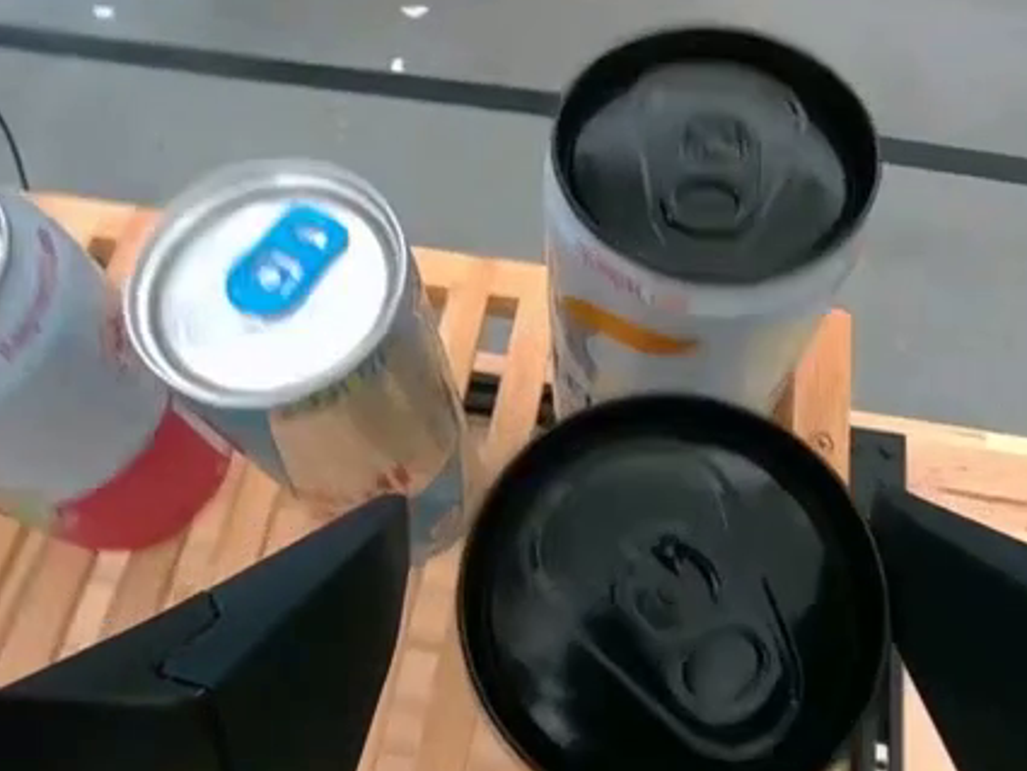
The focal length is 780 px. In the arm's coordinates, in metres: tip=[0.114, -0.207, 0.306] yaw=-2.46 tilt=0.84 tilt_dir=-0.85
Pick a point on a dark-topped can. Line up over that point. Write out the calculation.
Dark-topped can: pixel (670, 600)
Where the gripper would land: (648, 519)
Offset right in the image ≈ 0.003 m
Offset up in the image ≈ -0.011 m
Image right, in the arm's axes = (cos(yaw), sin(yaw)) = (cos(-2.46), sin(-2.46)) = (-0.777, -0.630)
Image up, in the arm's axes = (-sin(yaw), cos(yaw)) = (0.630, -0.777)
Move = offset right * image right + offset up * image up = 0.003 * (-0.777, -0.630) + (-0.011) * (0.630, -0.777) = (-0.009, 0.007) m
New position = tip + move = (0.114, -0.207) + (-0.009, 0.007) = (0.105, -0.200) m
Distance to move = sqrt((-0.009)^2 + 0.007^2) = 0.011 m
Lined up to begin with (within 0.02 m)? 0.011 < 0.02, so yes
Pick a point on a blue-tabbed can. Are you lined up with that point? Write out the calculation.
Blue-tabbed can: pixel (303, 320)
Where the gripper would land: (648, 519)
Offset right in the image ≈ -0.059 m
Offset up in the image ≈ 0.041 m
Image right, in the arm's axes = (cos(yaw), sin(yaw)) = (cos(-2.46), sin(-2.46)) = (-0.777, -0.630)
Image up, in the arm's axes = (-sin(yaw), cos(yaw)) = (0.630, -0.777)
Move = offset right * image right + offset up * image up = -0.059 * (-0.777, -0.630) + 0.041 * (0.630, -0.777) = (0.072, 0.005) m
New position = tip + move = (0.114, -0.207) + (0.072, 0.005) = (0.186, -0.202) m
Distance to move = sqrt(0.072^2 + 0.005^2) = 0.072 m
Lined up (within 0.02 m)? 0.072 >= 0.02, so no
